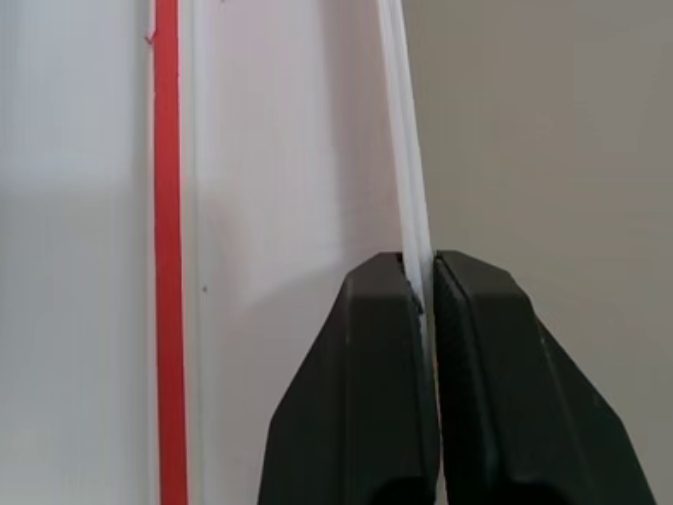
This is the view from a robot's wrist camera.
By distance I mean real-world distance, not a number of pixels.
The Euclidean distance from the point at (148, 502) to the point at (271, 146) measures 0.06 m.
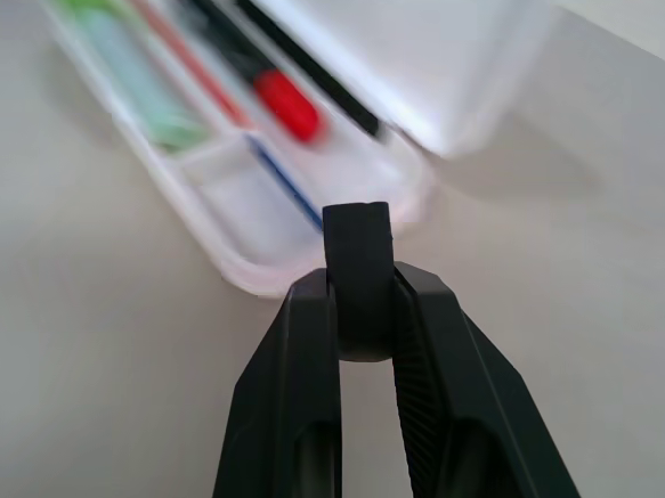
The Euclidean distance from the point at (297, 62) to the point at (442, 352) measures 0.19 m.
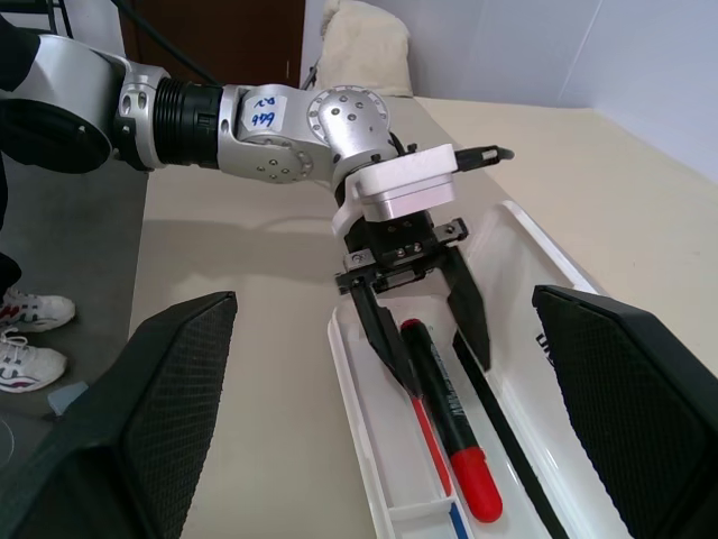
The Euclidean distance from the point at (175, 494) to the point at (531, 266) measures 0.23 m.
